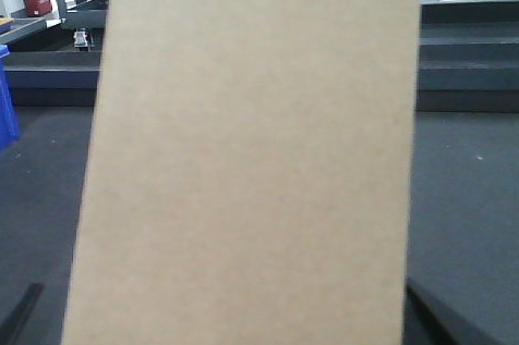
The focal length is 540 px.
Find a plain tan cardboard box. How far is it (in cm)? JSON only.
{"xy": [246, 198], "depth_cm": 8.3}
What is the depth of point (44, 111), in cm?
121.3
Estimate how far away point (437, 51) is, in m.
1.009
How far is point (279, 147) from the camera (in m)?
0.083
